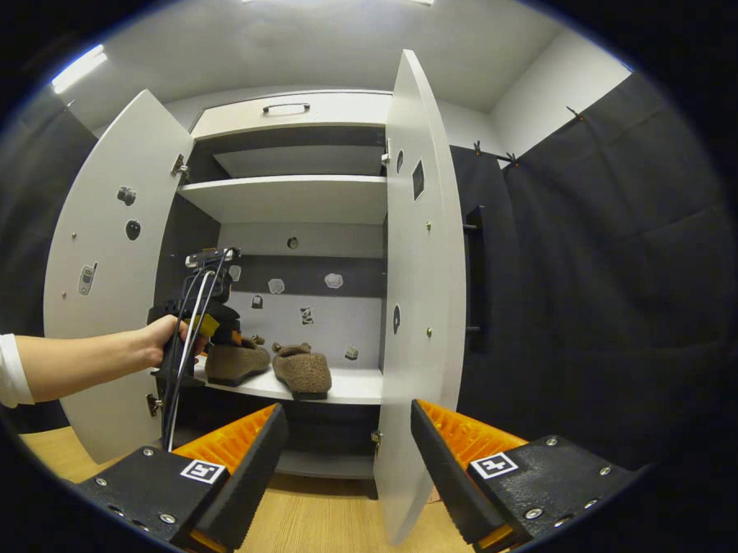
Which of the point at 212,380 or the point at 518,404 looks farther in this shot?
the point at 518,404

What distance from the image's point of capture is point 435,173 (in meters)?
0.209

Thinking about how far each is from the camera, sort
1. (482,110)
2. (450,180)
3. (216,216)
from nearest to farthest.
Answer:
(450,180) → (216,216) → (482,110)

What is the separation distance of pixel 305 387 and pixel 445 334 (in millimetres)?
327

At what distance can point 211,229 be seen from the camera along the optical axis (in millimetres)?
643

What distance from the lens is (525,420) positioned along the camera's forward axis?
691 mm

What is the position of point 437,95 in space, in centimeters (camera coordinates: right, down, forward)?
(61.5, -169.0, 160.8)

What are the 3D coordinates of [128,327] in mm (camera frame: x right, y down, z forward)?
(-433, 104, 314)

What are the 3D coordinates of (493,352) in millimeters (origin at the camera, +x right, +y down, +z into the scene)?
(447, 301, 817)

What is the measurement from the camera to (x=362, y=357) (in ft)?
2.430

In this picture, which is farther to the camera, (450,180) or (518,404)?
(518,404)

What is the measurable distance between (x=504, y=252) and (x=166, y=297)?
1.087 metres

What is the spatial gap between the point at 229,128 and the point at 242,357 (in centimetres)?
58.1

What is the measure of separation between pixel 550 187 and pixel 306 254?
0.973 metres

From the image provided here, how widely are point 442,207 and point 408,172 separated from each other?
0.460 ft

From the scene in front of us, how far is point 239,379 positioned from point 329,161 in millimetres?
640

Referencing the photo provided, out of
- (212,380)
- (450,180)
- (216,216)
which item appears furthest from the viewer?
(216,216)

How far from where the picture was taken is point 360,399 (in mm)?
424

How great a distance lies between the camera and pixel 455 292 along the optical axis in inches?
7.27

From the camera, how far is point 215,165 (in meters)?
0.572

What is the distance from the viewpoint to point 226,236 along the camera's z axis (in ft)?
2.386

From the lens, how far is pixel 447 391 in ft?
0.561

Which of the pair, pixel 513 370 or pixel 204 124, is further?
pixel 513 370
